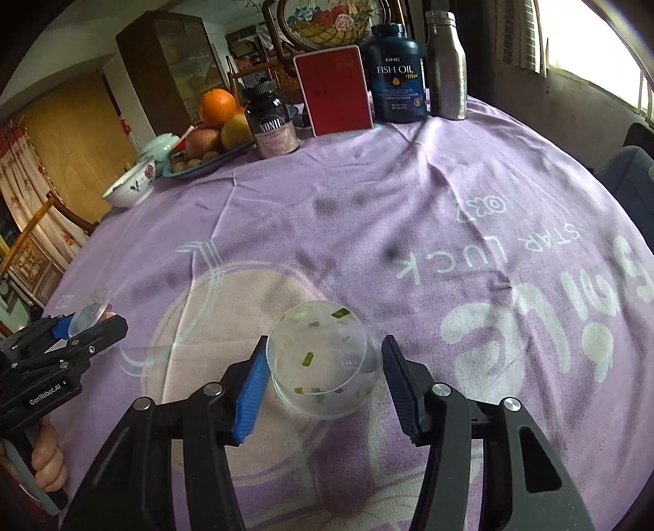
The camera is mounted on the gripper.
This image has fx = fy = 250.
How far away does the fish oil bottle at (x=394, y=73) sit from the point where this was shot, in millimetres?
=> About 276 mm from the camera.
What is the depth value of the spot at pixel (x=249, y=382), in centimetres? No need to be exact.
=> Maybe 8 cm.
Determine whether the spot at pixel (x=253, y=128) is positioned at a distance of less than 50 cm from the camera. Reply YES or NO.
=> YES
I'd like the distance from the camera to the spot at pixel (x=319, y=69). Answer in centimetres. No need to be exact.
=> It's 27 cm away.
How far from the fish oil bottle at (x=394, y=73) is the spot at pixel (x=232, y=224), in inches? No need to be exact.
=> Roughly 13 in.
